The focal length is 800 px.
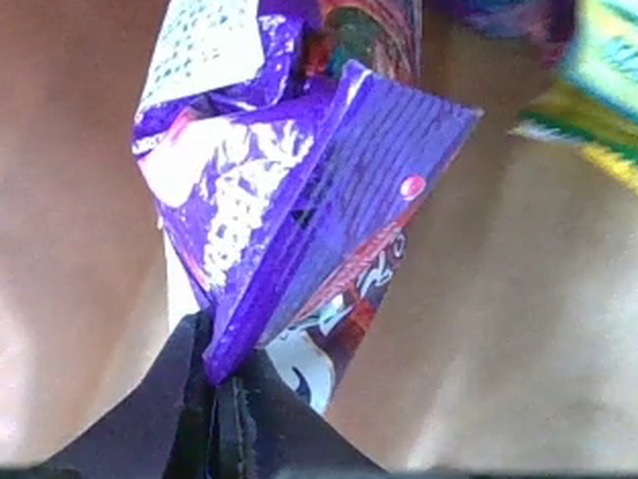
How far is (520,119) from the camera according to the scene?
8.48 inches

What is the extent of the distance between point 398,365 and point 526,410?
0.04 m

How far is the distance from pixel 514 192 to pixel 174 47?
5.09 inches

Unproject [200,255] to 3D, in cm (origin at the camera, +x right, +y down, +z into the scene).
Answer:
(-1.7, 0.2, 11.4)

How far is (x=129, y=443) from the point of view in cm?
8.5

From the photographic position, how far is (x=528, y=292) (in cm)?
22.0

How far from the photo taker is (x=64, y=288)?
0.20 meters

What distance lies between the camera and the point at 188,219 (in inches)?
4.56

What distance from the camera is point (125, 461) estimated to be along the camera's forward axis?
0.08 meters

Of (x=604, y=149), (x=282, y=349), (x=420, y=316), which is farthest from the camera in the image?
(x=420, y=316)

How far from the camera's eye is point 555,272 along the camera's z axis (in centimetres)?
21.7

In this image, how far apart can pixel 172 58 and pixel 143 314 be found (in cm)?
10.5

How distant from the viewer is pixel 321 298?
11.4cm

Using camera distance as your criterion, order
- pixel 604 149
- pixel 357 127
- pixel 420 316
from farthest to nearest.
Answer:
pixel 420 316 > pixel 604 149 > pixel 357 127

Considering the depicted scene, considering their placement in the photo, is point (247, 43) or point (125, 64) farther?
point (125, 64)

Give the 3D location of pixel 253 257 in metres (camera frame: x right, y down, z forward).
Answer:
(-0.009, 0.002, 0.105)

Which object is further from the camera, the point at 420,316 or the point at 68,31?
the point at 420,316

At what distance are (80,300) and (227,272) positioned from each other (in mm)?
110

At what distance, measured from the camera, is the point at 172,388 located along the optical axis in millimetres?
103

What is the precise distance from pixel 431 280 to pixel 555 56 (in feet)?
0.23

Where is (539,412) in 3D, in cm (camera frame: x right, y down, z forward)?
(5.5, 4.4, 20.9)

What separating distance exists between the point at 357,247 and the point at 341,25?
0.04m

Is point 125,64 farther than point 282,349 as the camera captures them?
Yes
